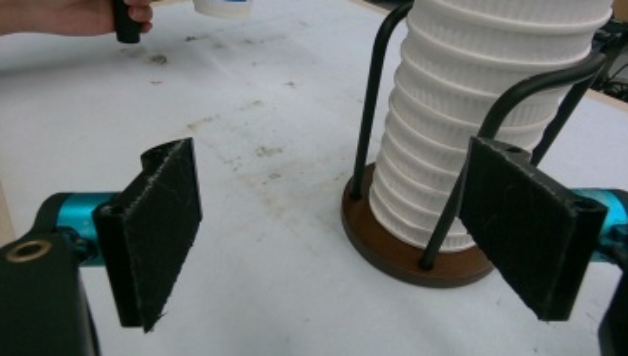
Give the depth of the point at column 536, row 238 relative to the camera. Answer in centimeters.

approximately 8.3 centimeters

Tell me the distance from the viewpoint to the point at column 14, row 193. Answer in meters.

approximately 0.249 meters

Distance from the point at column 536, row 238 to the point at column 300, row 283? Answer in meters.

approximately 0.148 meters

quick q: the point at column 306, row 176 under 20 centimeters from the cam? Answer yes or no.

no

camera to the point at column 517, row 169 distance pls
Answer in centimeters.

approximately 9.0 centimeters

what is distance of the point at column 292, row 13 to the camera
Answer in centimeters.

approximately 55.2 centimeters

